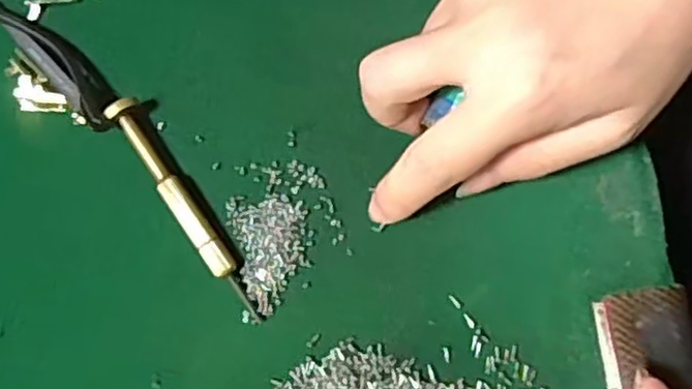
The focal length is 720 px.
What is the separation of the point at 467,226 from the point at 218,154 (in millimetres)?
97

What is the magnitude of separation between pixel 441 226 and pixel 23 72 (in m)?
0.170

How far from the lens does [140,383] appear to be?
256 mm

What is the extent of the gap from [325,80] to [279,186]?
4.6 cm

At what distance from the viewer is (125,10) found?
0.915ft

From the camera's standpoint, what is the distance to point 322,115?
27.6 cm

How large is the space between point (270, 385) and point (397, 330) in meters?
0.050

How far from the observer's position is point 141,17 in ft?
0.916

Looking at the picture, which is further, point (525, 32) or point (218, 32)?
point (218, 32)

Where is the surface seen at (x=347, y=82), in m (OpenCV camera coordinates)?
(0.000, -0.044, 0.280)

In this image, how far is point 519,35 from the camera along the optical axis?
0.214 metres

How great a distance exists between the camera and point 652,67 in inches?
8.70

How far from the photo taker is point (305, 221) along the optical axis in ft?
0.878

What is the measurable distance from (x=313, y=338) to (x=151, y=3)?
0.478 ft

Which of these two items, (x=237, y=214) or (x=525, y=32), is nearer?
(x=525, y=32)

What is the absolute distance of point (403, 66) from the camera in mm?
230

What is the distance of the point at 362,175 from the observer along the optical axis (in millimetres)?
273

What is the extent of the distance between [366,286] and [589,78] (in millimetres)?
106

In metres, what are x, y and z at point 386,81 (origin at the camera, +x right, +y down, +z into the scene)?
(0.013, -0.037, 0.233)

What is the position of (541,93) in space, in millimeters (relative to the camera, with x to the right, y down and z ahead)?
(57, -30, 214)

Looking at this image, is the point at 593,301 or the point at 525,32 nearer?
the point at 525,32
